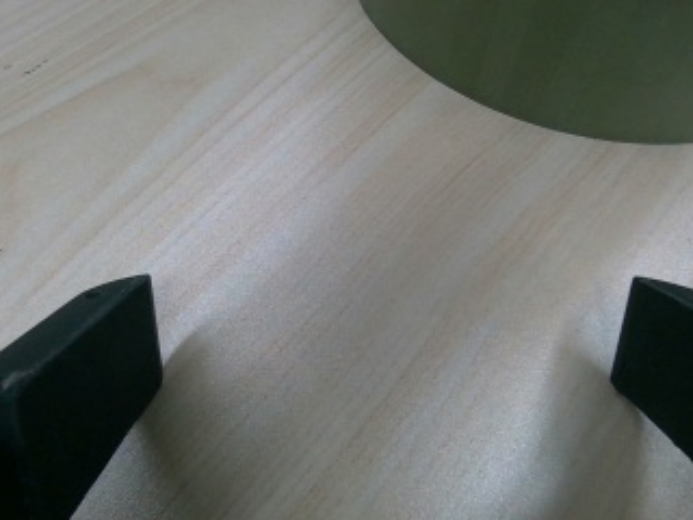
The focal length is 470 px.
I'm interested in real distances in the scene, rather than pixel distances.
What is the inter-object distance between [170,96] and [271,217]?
0.051 meters

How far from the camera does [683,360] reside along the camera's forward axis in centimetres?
7.2

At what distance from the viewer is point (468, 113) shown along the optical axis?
12.9cm

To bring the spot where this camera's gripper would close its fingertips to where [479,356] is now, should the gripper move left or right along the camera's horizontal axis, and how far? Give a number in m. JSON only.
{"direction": "right", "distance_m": 0.019}

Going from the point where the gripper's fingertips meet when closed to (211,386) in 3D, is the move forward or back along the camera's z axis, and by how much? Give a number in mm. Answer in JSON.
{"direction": "back", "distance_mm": 18}

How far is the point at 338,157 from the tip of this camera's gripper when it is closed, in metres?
0.037

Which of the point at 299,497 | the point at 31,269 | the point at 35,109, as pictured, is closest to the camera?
the point at 299,497

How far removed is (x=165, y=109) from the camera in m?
0.129

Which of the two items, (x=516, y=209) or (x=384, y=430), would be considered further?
(x=516, y=209)

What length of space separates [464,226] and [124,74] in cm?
10.6

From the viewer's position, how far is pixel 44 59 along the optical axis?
13.8cm

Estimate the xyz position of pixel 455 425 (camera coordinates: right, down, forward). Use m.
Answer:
(0.022, 0.033, 0.092)

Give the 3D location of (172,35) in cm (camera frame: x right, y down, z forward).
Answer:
(-5.3, -6.9, 14.3)

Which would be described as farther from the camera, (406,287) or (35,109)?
(35,109)

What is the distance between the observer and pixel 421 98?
131 mm

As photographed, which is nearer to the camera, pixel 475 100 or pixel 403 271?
pixel 403 271

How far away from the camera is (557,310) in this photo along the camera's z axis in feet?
0.339

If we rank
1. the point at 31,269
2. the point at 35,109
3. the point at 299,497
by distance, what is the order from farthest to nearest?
the point at 35,109 > the point at 31,269 > the point at 299,497

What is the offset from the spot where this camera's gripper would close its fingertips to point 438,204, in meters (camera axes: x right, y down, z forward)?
(0.013, -0.021, 0.002)

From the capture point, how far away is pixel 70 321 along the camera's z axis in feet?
0.215

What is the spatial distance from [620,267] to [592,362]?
2.5 cm

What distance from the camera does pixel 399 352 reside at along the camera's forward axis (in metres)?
0.099

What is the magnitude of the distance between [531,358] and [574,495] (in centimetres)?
2.6

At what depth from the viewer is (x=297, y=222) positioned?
0.371 feet

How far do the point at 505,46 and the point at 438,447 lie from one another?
0.092 meters

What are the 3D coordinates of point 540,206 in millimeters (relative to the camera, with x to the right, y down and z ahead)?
(48, -13, 115)

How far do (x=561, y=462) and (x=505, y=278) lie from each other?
0.128 ft
